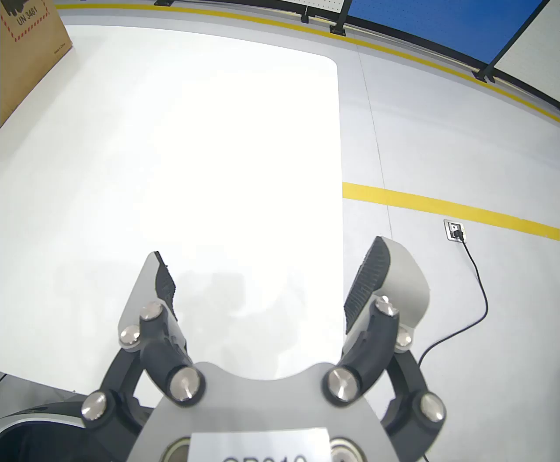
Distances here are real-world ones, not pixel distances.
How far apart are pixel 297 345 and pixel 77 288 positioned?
22.6 cm

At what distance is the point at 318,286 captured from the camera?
0.240 meters

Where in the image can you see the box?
(26,48)

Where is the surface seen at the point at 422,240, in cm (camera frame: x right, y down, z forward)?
(75.4, 2.7, 106.3)

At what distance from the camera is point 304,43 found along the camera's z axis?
1.579 metres

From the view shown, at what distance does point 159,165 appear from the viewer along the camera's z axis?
10.61 inches

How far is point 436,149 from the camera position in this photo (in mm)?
1331

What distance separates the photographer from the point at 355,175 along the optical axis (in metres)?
1.144

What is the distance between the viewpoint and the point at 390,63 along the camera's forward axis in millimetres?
1657

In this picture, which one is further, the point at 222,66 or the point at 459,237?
the point at 459,237

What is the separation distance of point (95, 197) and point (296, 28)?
2.245 m

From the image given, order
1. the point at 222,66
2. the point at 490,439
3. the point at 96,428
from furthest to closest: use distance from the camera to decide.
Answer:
the point at 490,439 > the point at 222,66 > the point at 96,428

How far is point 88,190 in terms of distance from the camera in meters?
0.244

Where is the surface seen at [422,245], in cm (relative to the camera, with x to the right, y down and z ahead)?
(74.9, 5.1, 105.4)

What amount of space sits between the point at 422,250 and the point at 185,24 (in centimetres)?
224.4

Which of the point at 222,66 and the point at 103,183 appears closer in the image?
the point at 103,183

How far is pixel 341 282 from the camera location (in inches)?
9.65

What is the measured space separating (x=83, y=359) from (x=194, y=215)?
16.7cm
